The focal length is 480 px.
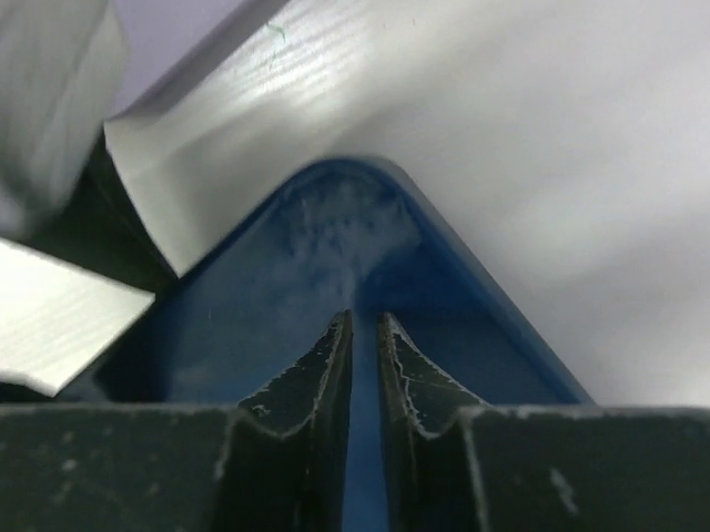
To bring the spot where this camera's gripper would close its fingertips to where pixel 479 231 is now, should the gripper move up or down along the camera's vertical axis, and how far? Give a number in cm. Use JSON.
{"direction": "up", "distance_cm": 3.2}

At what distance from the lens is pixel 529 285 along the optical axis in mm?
208

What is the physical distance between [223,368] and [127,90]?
0.444ft

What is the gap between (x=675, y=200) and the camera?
0.191 meters

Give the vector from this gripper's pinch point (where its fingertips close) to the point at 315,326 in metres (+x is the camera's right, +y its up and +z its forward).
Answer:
(-0.016, -0.003, 0.016)

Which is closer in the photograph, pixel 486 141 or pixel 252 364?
pixel 252 364

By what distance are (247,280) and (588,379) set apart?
157 mm

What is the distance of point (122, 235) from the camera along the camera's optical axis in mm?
174

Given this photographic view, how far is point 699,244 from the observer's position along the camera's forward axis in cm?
19.3

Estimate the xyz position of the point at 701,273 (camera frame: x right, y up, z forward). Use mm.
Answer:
(146, -3, 195)

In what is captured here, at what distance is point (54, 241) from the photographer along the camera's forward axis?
0.180 meters

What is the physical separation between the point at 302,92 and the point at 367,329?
109 mm

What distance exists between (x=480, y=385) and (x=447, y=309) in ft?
0.093

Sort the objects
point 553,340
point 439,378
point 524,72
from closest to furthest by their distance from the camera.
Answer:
1. point 439,378
2. point 524,72
3. point 553,340

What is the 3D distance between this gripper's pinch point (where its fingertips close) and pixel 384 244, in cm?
2.6

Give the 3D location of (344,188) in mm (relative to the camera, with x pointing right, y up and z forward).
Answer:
(-3, 24, 152)

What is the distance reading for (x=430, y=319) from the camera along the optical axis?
0.513 feet

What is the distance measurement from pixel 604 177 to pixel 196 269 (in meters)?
0.164

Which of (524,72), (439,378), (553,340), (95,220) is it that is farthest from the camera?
(553,340)

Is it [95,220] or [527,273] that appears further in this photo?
[527,273]

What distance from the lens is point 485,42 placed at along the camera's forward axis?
0.622 ft

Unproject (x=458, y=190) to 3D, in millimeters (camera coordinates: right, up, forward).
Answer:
(45, 33, 204)

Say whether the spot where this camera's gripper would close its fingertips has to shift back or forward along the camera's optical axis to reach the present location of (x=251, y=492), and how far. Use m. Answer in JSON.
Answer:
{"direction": "back", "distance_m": 0.103}

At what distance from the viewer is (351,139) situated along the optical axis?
207 millimetres

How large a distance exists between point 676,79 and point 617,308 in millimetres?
95

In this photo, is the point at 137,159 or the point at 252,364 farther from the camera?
the point at 137,159

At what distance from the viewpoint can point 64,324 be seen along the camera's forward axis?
0.829 ft
